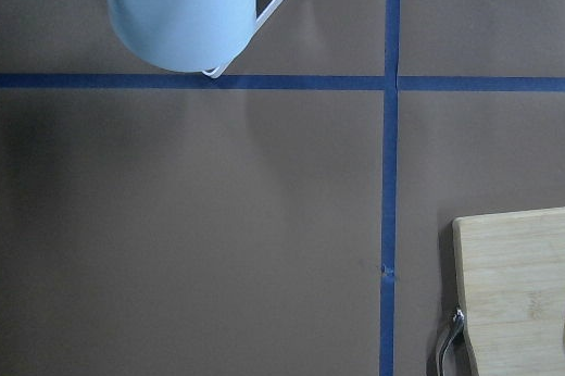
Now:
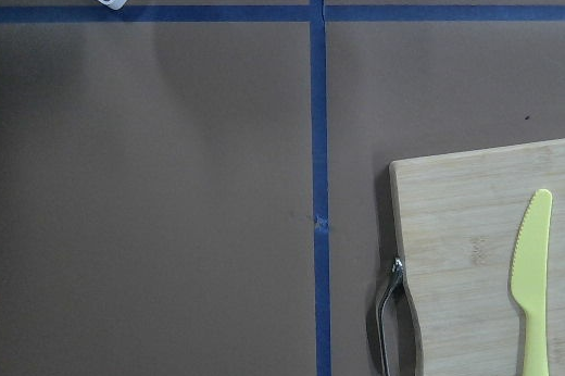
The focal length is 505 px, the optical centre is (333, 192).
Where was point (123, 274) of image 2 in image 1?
[207, 312]
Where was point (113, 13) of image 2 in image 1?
[211, 81]
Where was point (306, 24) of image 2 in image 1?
[381, 92]
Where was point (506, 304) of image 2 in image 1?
[561, 357]
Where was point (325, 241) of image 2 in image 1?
[391, 289]
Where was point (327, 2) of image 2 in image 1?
[400, 73]
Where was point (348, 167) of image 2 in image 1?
[414, 222]
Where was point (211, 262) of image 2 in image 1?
[286, 304]
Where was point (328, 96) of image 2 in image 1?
[398, 157]
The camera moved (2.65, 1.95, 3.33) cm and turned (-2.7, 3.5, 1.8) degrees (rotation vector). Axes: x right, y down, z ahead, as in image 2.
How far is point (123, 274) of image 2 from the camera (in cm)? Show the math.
Same point in image 1: (207, 312)
Lens distortion: small
Corrected for the turn = (207, 312) rotated by (2.7, -3.5, -1.8) degrees = (179, 293)
Parallax in x = 179 - 123 = 56 px
Pixels from centre = 179 - 333 = -154 px
Depth = (focal length * move right - pixels from centre * move ahead) / parallax = (505 * 2.65 - (-154) * 3.33) / 56 = (1338.25 - (-512.82)) / 56 = 1851.07 / 56 = 33.1 cm
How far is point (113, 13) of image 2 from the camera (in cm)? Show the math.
Same point in image 1: (211, 81)
Lens distortion: small
Corrected for the turn = (211, 81) rotated by (2.7, -3.5, -1.8) degrees = (172, 58)
Parallax in x = 172 - 113 = 59 px
Pixels from centre = 172 - 333 = -161 px
Depth = (focal length * move right - pixels from centre * move ahead) / parallax = (505 * 2.65 - (-161) * 3.33) / 59 = (1338.25 - (-536.13)) / 59 = 1874.38 / 59 = 31.8 cm
